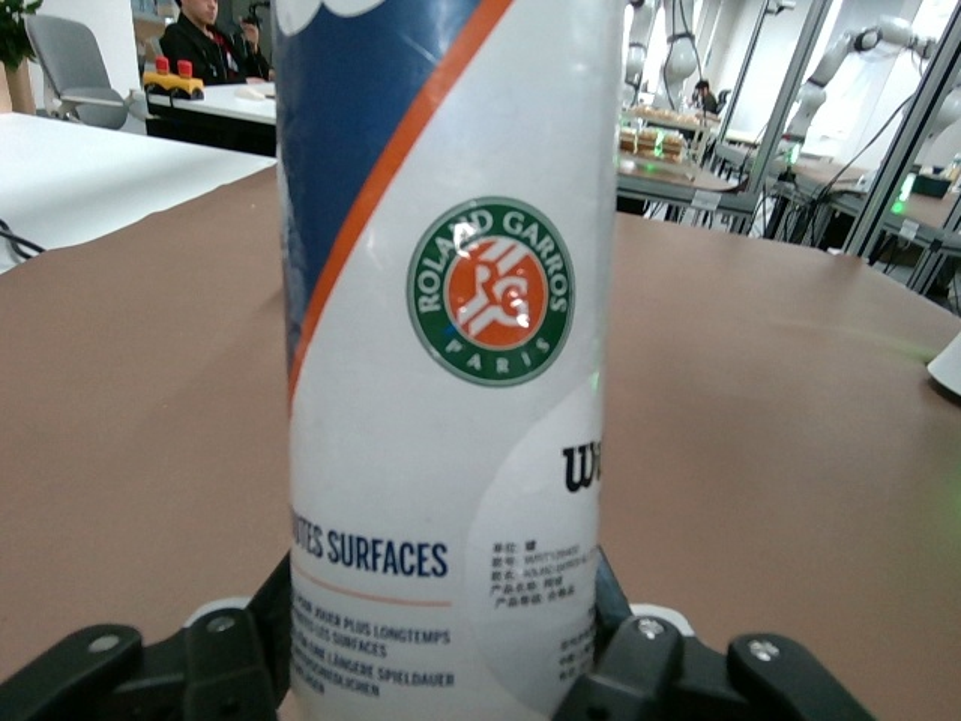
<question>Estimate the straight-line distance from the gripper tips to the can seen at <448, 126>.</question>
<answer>It's 5 in.</answer>
